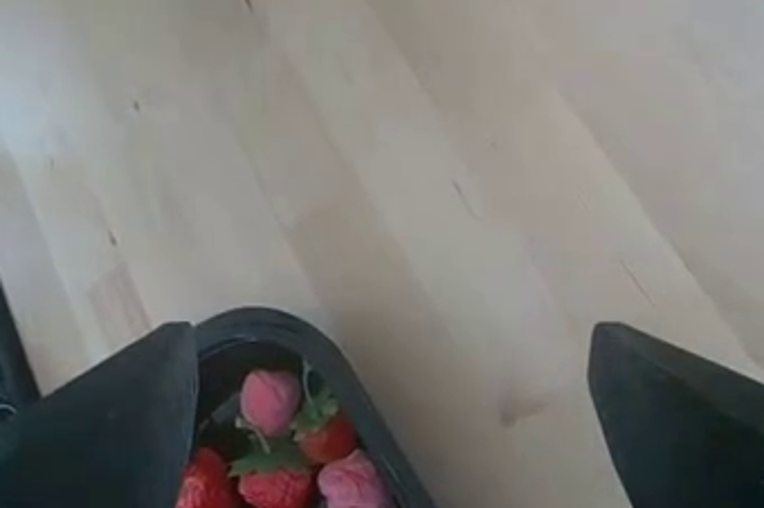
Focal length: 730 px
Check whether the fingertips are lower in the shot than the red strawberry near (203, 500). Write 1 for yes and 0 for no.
0
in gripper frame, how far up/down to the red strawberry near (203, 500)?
down by 17.3 centimeters
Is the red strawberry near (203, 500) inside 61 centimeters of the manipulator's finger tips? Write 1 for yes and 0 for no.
1
